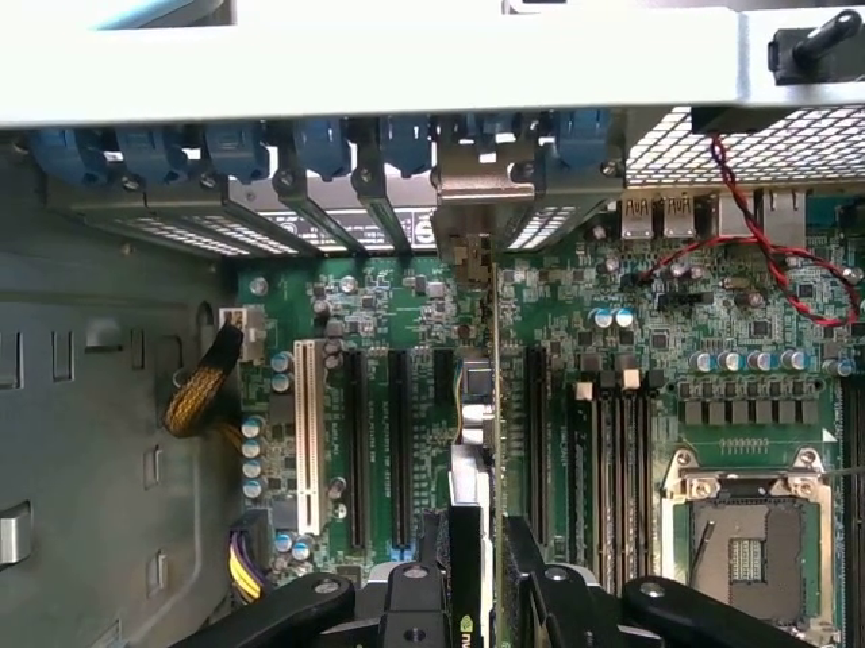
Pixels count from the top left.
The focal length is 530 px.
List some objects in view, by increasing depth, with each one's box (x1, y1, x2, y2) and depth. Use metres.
1. blue plastic clip: [553, 109, 611, 170]; 0.119 m
2. blue plastic clip: [380, 116, 431, 178]; 0.122 m
3. blue plastic clip: [293, 119, 351, 181]; 0.122 m
4. blue plastic clip: [28, 128, 108, 186]; 0.123 m
5. blue plastic clip: [116, 127, 189, 185]; 0.124 m
6. blue plastic clip: [205, 123, 270, 184]; 0.124 m
7. white expansion slot: [293, 340, 328, 535]; 0.233 m
8. black expansion slot: [524, 346, 550, 545]; 0.238 m
9. black expansion slot: [343, 350, 370, 549]; 0.239 m
10. black expansion slot: [388, 350, 412, 549]; 0.240 m
11. black expansion slot: [633, 394, 653, 578]; 0.240 m
12. green motherboard: [239, 234, 862, 645]; 0.241 m

